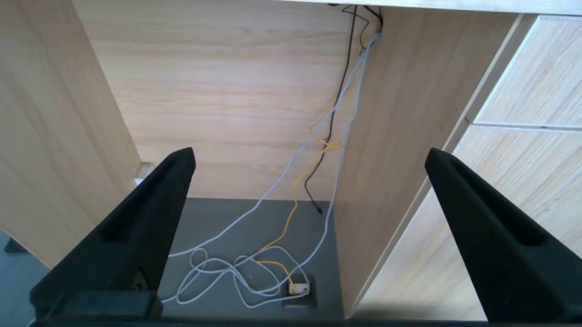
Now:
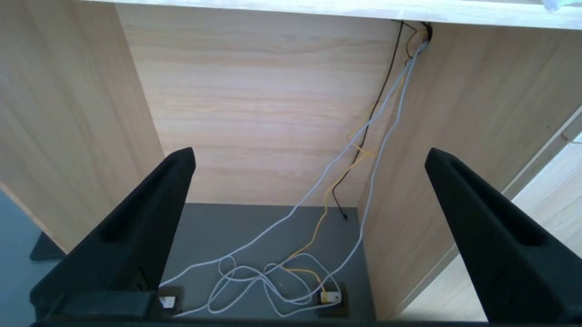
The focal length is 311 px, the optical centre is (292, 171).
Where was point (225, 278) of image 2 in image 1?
[196, 270]
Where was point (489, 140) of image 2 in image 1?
[419, 126]
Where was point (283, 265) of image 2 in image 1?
[253, 257]
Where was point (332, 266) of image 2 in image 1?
[301, 258]
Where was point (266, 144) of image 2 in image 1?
[235, 138]
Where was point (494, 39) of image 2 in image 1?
[423, 27]
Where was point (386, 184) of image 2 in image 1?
[350, 177]
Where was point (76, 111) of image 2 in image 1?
[25, 101]
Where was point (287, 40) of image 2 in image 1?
[244, 33]
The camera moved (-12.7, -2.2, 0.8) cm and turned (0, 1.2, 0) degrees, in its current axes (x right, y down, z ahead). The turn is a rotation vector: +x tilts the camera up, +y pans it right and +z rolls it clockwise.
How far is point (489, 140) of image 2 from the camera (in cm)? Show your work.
Same point in image 1: (419, 126)
Lens distortion: small
Corrected for the turn = (419, 126) rotated by (0, -1.2, 0) degrees = (411, 126)
Shift in x = 411 − 489 = -78 px
Pixels from centre = 411 − 292 = 119 px
Depth = (focal length × move right − pixels from centre × move ahead) ÷ shift = (311 × (-12.7) − 119 × 0.8) ÷ (-78) = (-3949.7 − 95.2) ÷ (-78) = -4044.9 ÷ (-78) = 51.9 cm
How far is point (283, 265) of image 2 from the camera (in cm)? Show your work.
Same point in image 1: (253, 257)
Lens distortion: small
Corrected for the turn = (253, 257) rotated by (0, -1.2, 0) degrees = (246, 257)
Shift in x = 246 − 283 = -37 px
Pixels from centre = 246 − 292 = -46 px
Depth = (focal length × move right − pixels from centre × move ahead) ÷ shift = (311 × (-12.7) − (-46) × 0.8) ÷ (-37) = (-3949.7 − (-36.8)) ÷ (-37) = -3912.9 ÷ (-37) = 105.8 cm
